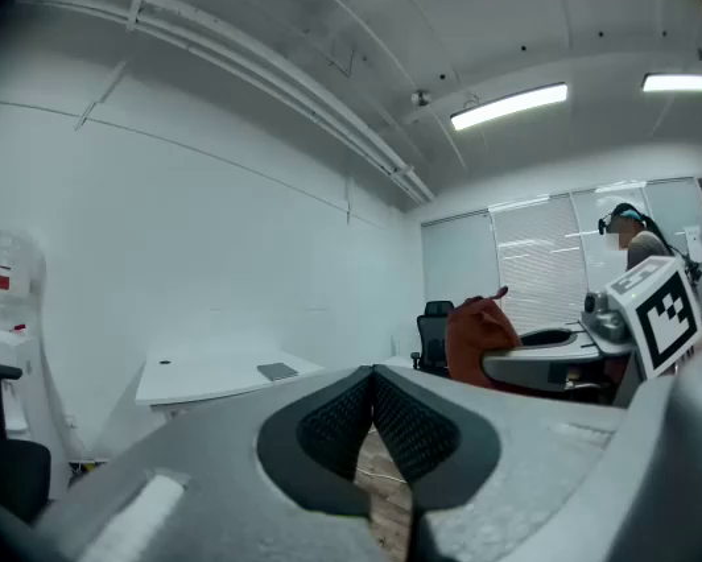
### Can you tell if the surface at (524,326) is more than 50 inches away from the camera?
yes

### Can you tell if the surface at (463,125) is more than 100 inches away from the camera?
no

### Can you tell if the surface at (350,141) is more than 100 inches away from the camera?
no

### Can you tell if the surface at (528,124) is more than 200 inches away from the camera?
no

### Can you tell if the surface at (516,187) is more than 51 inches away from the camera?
yes

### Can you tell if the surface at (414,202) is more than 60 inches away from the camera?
yes

